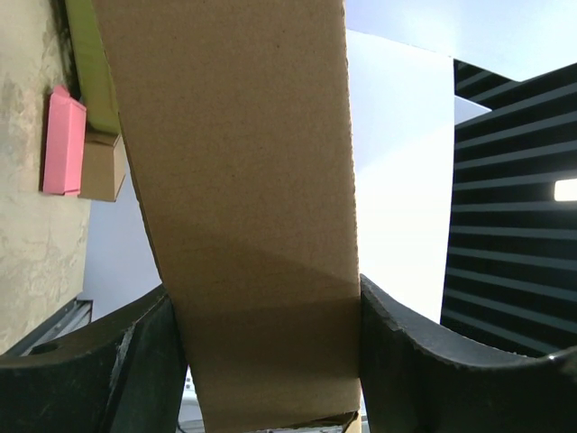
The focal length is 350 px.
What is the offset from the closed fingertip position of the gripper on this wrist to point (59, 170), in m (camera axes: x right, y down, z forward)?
(-0.298, -0.088, 0.307)

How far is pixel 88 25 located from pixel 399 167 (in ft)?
2.560

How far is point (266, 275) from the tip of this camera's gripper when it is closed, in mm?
38

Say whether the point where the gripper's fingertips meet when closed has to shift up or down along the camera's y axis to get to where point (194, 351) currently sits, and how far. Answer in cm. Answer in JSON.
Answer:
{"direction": "down", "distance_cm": 2.0}

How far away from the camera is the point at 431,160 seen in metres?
1.014

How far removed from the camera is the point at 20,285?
0.418 metres

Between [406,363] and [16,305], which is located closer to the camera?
[406,363]

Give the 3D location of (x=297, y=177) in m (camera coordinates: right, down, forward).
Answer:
(0.001, -0.012, 0.103)

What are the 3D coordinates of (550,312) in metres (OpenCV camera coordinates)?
(1.381, 0.502, 1.873)

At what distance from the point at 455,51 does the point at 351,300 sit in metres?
1.124

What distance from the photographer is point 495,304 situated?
216.5cm

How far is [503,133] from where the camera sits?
218.6 centimetres

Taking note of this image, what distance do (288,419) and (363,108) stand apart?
0.907 metres

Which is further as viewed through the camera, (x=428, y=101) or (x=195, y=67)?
(x=428, y=101)

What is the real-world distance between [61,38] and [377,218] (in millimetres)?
771

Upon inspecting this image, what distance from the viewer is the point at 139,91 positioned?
0.307ft

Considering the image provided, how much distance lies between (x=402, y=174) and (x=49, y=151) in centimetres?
81.9

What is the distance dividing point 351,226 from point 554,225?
2.238 meters

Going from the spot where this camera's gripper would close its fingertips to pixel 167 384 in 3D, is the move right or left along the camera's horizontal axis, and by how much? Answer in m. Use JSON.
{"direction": "left", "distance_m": 0.030}

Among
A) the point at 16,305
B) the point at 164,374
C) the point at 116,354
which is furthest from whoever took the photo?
the point at 16,305

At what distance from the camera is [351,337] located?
0.394 feet

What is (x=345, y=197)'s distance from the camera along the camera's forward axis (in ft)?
0.347

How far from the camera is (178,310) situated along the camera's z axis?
11.3cm

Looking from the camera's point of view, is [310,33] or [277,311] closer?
[310,33]

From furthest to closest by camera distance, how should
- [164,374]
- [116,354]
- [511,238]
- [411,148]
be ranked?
[511,238], [411,148], [164,374], [116,354]

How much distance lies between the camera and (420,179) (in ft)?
3.296

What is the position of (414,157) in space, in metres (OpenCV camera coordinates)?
(0.340, -0.176, 0.994)
